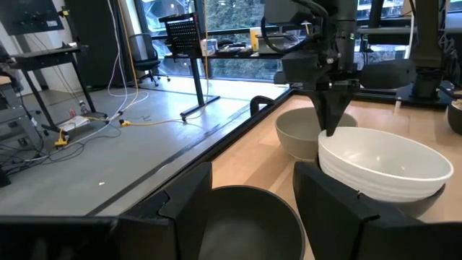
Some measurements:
The black bowl at (x=254, y=230) within 39cm of the fingers' ends? Return JSON.
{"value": true}
how much left or right till im lined up with the dull grey-green bowl at (x=297, y=123)
I need it in centimetres. Return JSON. Positive means right.
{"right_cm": 13.0}
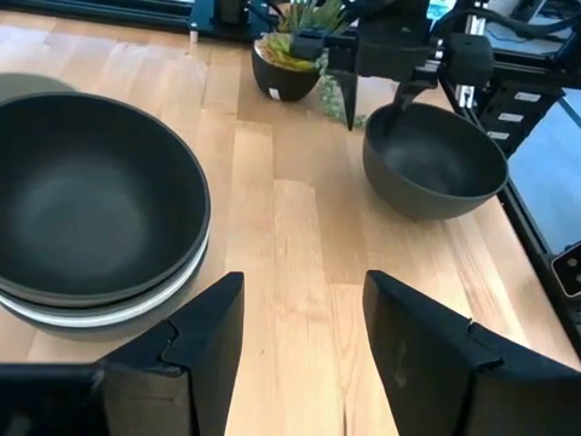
The top black bowl at (x=72, y=195) within 50cm of the fingers' ends? Return JSON.
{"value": true}
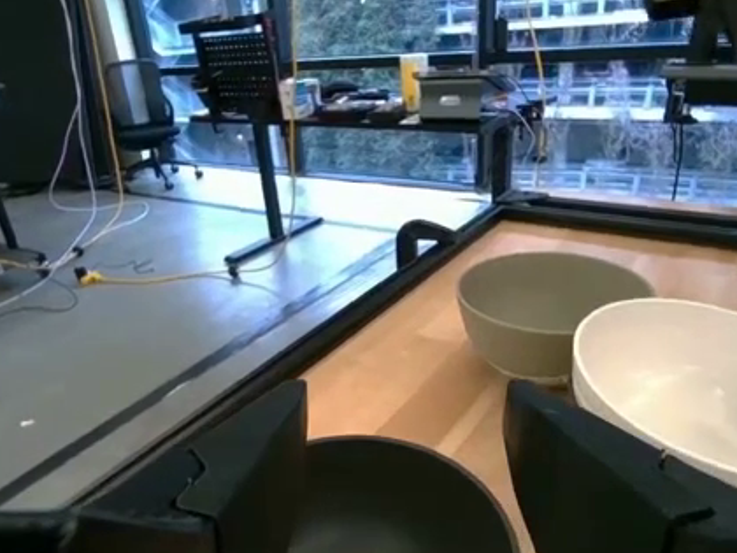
The dull grey-green bowl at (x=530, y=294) within 30cm of the fingers' ends? Return JSON.
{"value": false}
